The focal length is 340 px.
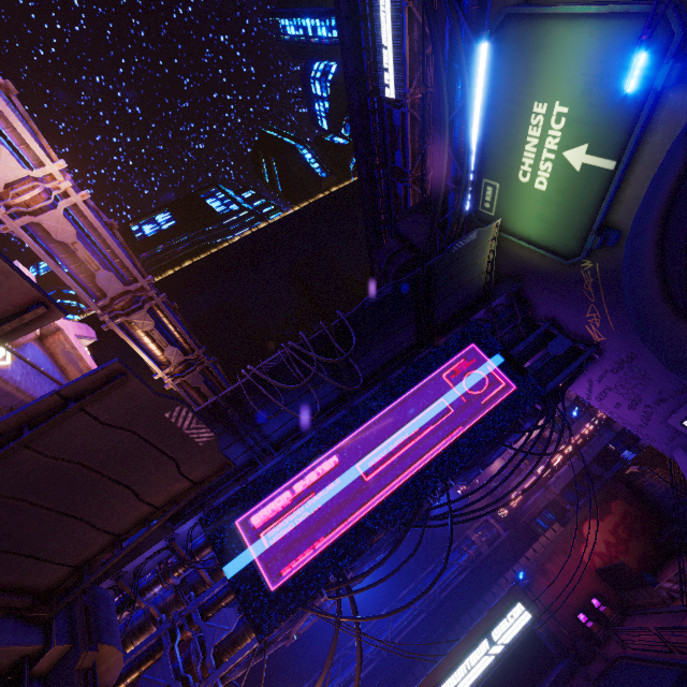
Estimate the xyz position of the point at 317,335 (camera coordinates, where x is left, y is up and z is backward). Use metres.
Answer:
(0.89, 0.27, -11.56)

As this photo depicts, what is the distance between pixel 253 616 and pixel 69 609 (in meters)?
6.11

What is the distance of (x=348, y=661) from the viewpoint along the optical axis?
87.9ft

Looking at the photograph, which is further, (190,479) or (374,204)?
(374,204)

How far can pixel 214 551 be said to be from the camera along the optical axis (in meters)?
12.0

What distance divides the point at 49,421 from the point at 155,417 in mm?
1419

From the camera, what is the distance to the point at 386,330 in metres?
13.9

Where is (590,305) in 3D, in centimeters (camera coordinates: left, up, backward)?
(-1079, 166, -1498)

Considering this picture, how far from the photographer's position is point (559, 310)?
1647 centimetres

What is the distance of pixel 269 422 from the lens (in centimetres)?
1291

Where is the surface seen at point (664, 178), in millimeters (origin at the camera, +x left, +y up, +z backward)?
(-10683, 5475, -11414)

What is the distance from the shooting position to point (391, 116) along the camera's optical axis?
4034 centimetres

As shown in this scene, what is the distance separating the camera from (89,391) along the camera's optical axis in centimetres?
486

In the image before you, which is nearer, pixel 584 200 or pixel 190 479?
pixel 190 479

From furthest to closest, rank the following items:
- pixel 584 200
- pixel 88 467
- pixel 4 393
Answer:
pixel 584 200 → pixel 4 393 → pixel 88 467

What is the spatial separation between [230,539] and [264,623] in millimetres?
2772

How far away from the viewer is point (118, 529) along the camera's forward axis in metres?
6.96

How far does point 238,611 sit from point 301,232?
74128 mm

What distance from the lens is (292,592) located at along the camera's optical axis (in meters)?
11.5

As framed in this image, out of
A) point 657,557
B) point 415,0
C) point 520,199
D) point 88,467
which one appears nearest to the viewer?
point 88,467

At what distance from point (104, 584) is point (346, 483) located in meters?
8.95

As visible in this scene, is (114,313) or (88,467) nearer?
(88,467)

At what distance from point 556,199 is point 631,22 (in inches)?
199
